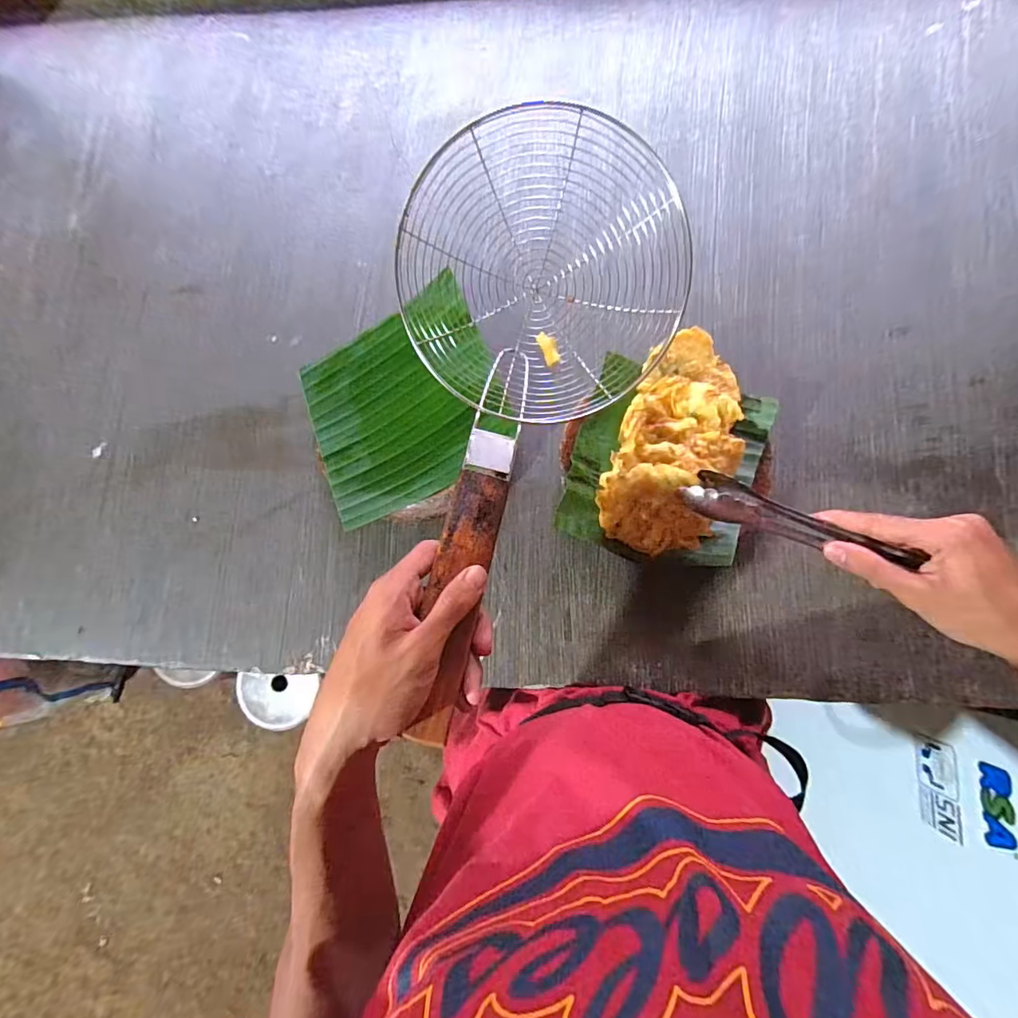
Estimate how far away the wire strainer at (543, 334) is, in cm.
34.3
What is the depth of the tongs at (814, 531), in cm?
38.5
